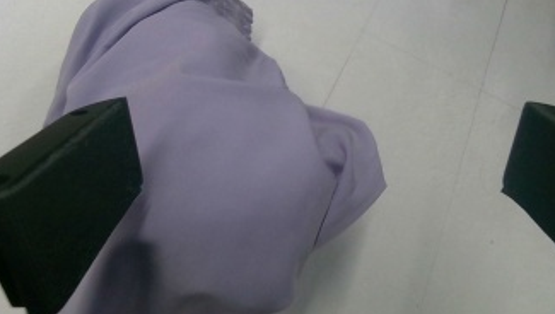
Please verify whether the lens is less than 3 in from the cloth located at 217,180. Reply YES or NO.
NO
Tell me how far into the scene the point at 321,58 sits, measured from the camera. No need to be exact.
9 in
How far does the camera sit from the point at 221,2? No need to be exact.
7 in
